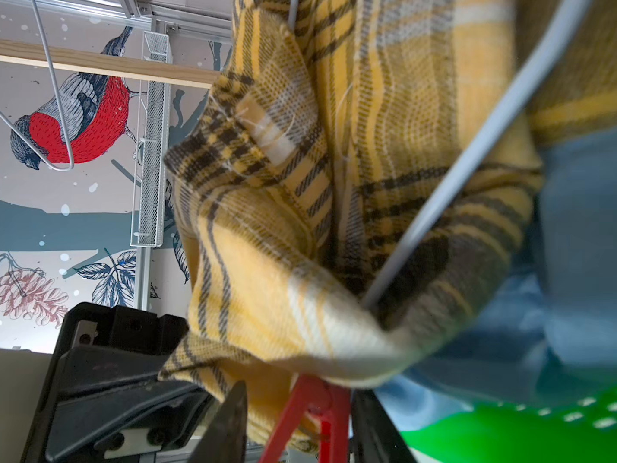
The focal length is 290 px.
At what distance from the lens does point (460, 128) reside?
0.07m

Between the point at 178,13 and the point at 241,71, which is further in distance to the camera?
the point at 178,13

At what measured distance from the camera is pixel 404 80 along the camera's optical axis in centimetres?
7.9

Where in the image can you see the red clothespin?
(314,392)

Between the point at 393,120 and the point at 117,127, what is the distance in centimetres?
82.2

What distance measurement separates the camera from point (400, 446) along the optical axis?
64 mm

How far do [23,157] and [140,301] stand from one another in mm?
407

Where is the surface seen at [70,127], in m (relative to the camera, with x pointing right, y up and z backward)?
(-0.572, 0.234, -0.671)

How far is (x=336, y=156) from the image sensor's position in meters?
0.11

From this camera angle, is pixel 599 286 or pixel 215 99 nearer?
pixel 599 286

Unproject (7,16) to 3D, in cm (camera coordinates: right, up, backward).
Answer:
(-69.7, 46.3, -63.7)

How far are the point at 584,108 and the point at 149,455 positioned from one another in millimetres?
218

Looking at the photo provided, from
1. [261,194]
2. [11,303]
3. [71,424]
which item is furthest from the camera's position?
[11,303]

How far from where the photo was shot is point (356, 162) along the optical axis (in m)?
0.10

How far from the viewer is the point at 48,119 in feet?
2.16

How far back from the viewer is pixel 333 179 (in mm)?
112

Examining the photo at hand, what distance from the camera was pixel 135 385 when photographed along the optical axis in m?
0.13

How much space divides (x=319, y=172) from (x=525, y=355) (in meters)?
0.08
